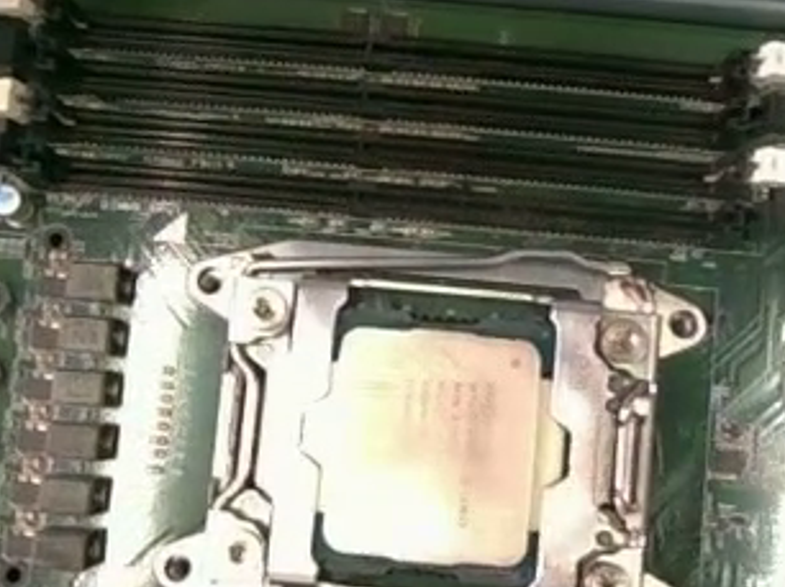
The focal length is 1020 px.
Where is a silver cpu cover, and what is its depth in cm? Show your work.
Position in the image: (429, 480)
Opposite edges: (218, 435), (651, 459)
Apparent size = √((651 − 218)² + (459 − 435)²) = 434 px
Actual size ≈ 8.3 cm
Distance = focal length × actual size / apparent size = 1020 × 8.3 / 434 = 19.5 cm
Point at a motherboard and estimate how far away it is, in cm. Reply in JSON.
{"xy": [129, 365], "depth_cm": 20.0}
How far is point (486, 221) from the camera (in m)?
0.203
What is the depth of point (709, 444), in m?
0.200
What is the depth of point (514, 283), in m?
0.200
